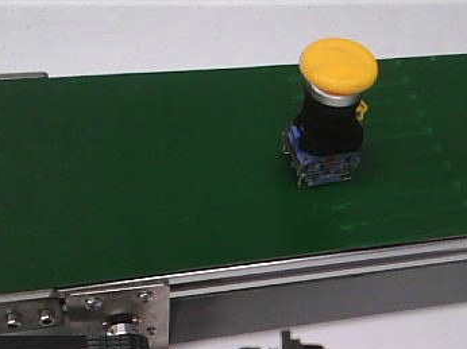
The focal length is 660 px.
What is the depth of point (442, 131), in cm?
40.5
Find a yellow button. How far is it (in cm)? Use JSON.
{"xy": [339, 66], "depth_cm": 31.5}
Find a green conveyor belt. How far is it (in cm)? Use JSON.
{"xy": [64, 181], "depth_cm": 35.1}
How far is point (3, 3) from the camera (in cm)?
54.1
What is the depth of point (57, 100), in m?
0.385
